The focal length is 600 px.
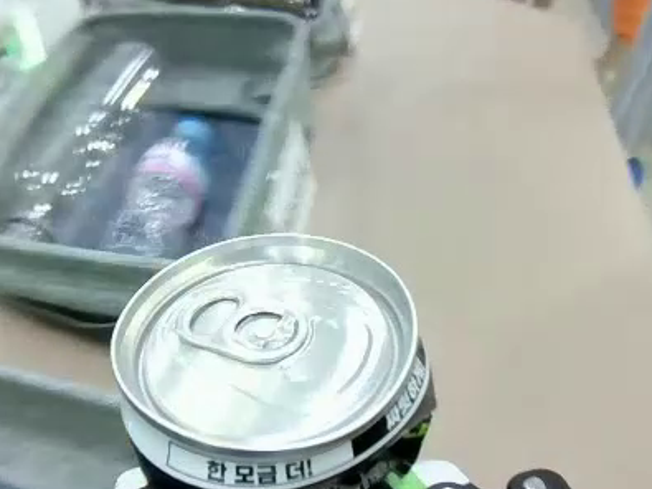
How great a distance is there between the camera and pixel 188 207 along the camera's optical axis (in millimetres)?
432

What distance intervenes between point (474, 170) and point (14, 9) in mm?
686

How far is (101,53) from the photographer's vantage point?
52.5 cm

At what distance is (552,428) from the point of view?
1.294ft

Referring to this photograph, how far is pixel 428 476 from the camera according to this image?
106 mm

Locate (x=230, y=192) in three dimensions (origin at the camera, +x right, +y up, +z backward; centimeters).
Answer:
(-7.8, 4.3, -49.0)

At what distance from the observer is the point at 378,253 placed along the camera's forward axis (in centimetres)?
48.0

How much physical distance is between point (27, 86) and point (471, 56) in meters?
0.527

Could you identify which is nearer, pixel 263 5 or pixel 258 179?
pixel 258 179

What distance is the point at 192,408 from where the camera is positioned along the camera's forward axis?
0.089 m

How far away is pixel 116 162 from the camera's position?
441mm

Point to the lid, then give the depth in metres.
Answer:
(268, 342), 0.099 metres

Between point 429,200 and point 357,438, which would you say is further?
point 429,200

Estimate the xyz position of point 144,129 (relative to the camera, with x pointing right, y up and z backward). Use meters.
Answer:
(-0.160, 0.104, -0.513)

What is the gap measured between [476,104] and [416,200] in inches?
7.60

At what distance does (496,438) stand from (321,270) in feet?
1.057

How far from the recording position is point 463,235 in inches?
19.99
